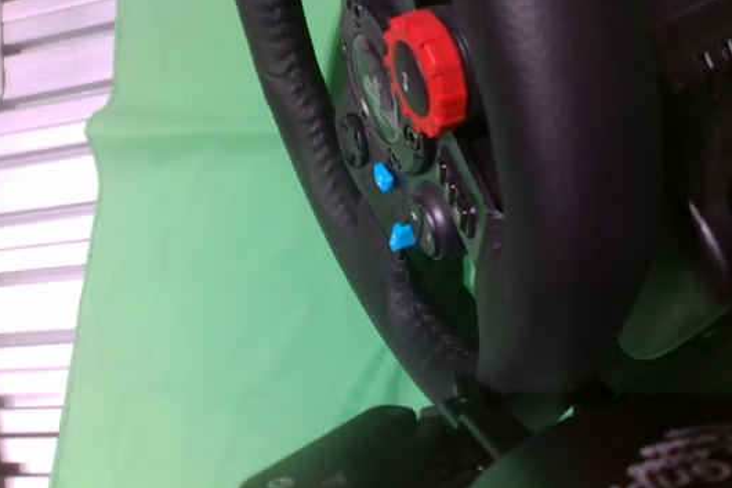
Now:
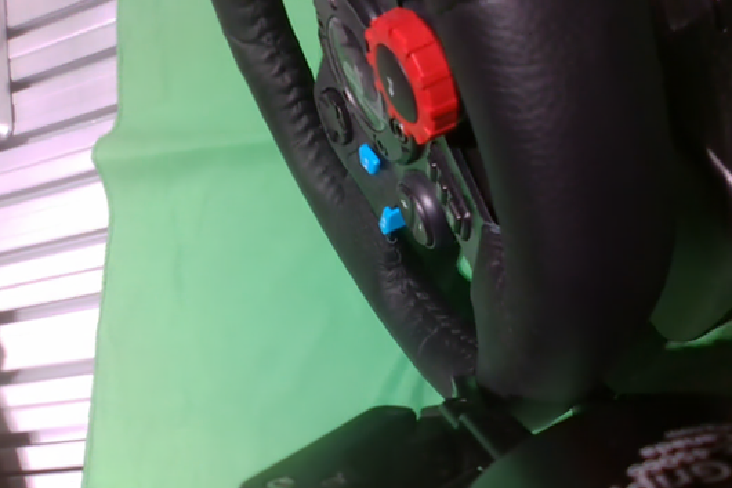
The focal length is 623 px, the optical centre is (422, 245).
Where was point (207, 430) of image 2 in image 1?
[185, 407]
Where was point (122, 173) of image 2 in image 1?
[114, 150]
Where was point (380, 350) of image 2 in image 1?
[360, 343]
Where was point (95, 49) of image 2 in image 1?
[94, 21]
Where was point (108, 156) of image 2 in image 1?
[101, 132]
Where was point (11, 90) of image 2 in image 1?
[3, 54]
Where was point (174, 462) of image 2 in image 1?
[150, 435]
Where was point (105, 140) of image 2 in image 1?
[99, 115]
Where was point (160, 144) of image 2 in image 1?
[155, 124]
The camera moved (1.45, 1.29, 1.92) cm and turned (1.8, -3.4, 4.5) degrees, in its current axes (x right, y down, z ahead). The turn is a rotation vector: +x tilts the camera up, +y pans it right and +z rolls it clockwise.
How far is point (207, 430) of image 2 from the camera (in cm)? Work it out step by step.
In image 1: (185, 407)
Lens distortion: small
With the camera's turn undone = (185, 407) rotated by (-1.8, 3.4, -4.5) degrees = (238, 441)
Shift in x = 238 − 207 = 31 px
Pixels from centre = 238 − 422 = -184 px
Depth = (focal length × move right − pixels from centre × move ahead) ÷ shift = (623 × 1.45 − (-184) × 1.92) ÷ 31 = (903.35 − (-353.28)) ÷ 31 = 1256.63 ÷ 31 = 40.5 cm
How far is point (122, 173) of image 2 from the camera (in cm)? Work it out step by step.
In image 1: (114, 150)
Lens distortion: small
With the camera's turn undone = (114, 150) rotated by (-1.8, 3.4, -4.5) degrees = (154, 194)
Shift in x = 154 − 122 = 32 px
Pixels from centre = 154 − 422 = -268 px
Depth = (focal length × move right − pixels from centre × move ahead) ÷ shift = (623 × 1.45 − (-268) × 1.92) ÷ 32 = (903.35 − (-514.56)) ÷ 32 = 1417.91 ÷ 32 = 44.3 cm
